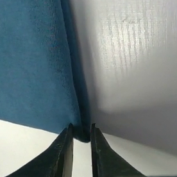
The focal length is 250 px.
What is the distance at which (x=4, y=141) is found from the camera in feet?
0.78

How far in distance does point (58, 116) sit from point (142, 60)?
6.6 cm

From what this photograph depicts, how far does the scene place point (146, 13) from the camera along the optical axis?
103 mm

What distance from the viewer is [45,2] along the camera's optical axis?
0.12 m

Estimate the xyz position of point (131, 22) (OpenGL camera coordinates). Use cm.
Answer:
(1.8, 2.8, -10.8)

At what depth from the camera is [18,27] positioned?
13.6 cm

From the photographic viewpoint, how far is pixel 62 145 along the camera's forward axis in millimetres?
112

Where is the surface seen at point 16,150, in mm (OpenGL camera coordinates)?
(-67, -58, -233)

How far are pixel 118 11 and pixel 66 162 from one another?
68 millimetres

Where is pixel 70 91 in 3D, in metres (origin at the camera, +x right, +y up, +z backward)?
(-0.010, -0.002, -0.139)

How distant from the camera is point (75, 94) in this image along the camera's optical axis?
14.2 centimetres

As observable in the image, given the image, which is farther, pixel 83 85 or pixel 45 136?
pixel 45 136

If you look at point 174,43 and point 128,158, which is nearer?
point 174,43

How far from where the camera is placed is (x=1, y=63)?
16.1 centimetres

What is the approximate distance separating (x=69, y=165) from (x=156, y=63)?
6.1 cm

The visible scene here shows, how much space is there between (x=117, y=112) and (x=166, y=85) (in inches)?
1.38

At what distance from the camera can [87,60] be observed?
0.434 feet

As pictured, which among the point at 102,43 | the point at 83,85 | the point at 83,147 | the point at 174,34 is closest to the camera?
the point at 174,34

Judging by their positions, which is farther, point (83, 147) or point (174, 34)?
point (83, 147)

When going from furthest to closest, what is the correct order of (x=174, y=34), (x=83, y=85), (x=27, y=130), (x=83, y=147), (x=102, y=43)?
(x=27, y=130)
(x=83, y=147)
(x=83, y=85)
(x=102, y=43)
(x=174, y=34)

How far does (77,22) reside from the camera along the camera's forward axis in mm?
123

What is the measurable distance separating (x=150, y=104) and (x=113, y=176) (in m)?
0.06

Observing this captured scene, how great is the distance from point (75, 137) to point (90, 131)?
0.01m
